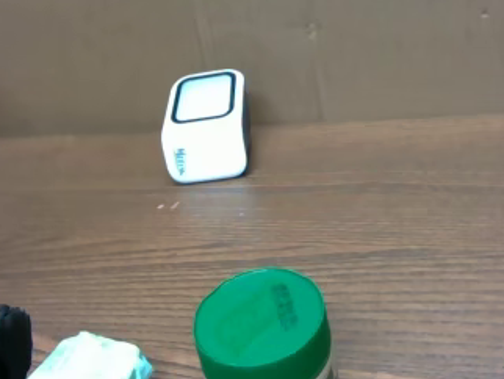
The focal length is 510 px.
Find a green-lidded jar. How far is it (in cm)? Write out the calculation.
Position in the image: (262, 321)
Opposite edges: (201, 364), (331, 345)
Size in the image = sqrt((331 - 201)**2 + (364 - 345)**2) = 131 px
Actual size ~ 6.1 cm
Depth = focal length * actual size / size in the image = 510 * 6.1 / 131 = 23.7 cm
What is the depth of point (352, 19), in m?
0.584
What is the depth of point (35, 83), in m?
0.779
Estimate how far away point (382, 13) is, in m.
0.570
